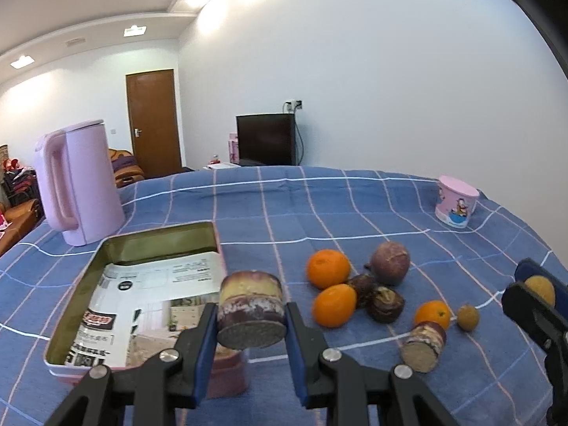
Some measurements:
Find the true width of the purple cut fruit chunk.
Looks like 2.9 cm.

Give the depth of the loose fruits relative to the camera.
19.8 cm.

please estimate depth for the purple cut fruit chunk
Roughly 9.7 cm from the viewpoint.

